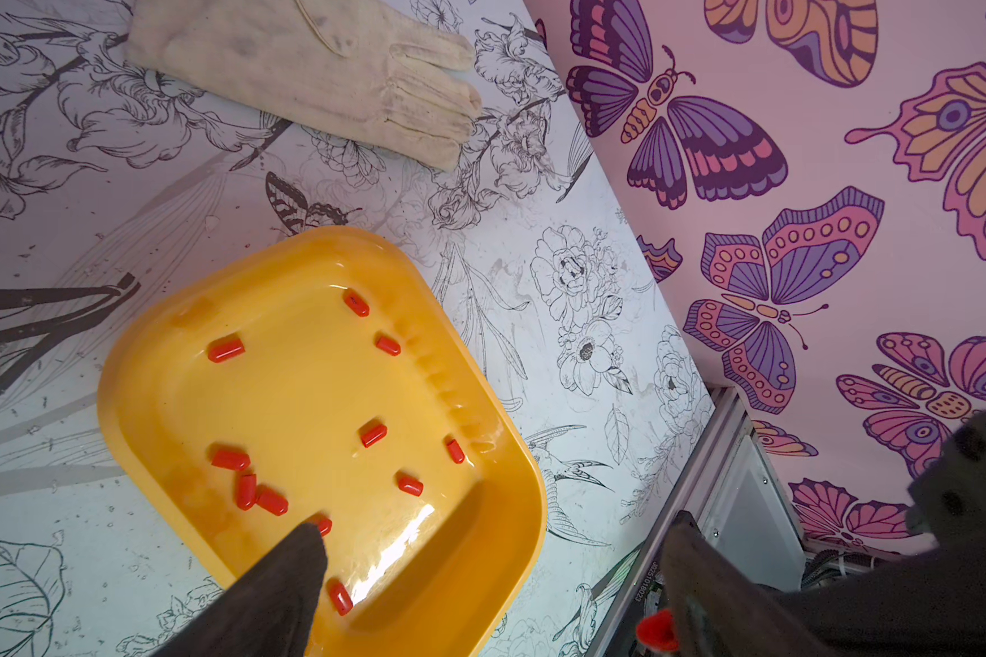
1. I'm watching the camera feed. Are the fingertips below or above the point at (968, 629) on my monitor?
Above
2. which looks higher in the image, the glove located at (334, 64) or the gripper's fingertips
The glove located at (334, 64)
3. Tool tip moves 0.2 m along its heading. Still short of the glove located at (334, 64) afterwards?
Yes
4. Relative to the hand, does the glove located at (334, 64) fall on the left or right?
Left
